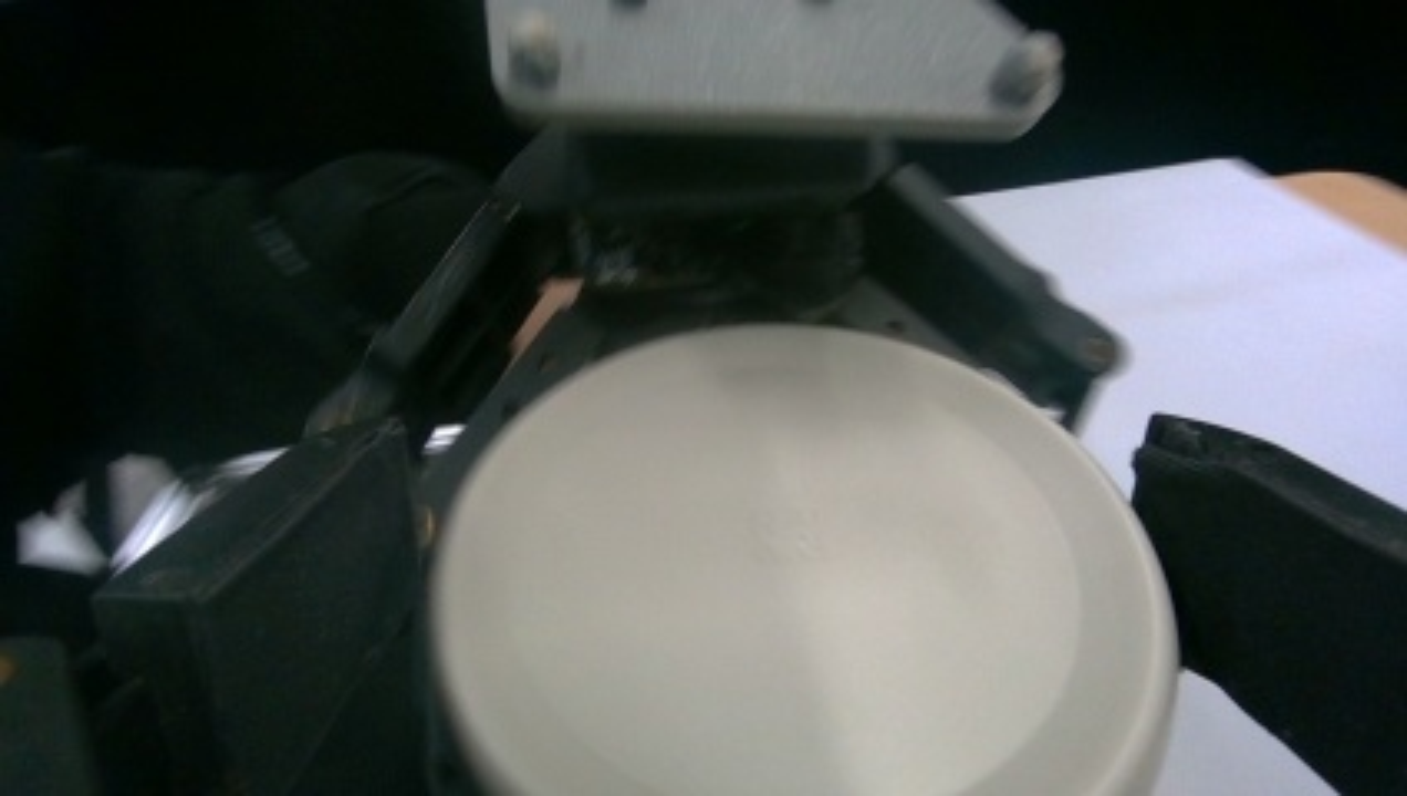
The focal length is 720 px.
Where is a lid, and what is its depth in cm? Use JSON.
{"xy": [798, 578], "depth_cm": 7.2}
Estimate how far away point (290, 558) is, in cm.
6.1
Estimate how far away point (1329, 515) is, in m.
0.06
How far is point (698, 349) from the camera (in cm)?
9.1
